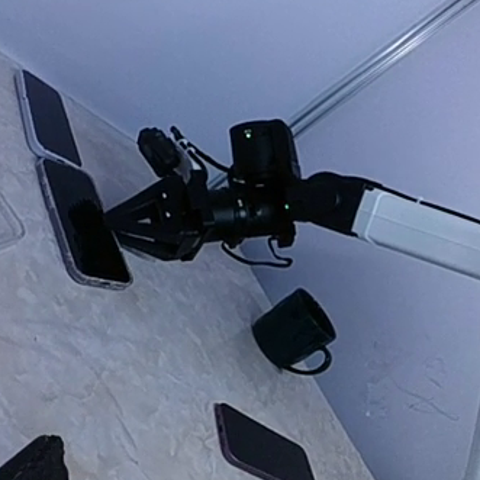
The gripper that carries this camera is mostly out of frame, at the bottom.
Query: Work out how far the gripper fingertips are from the phone located at x=255, y=450. I need it in cm. Roughly is fine. Leave out the unit.
Result: 41
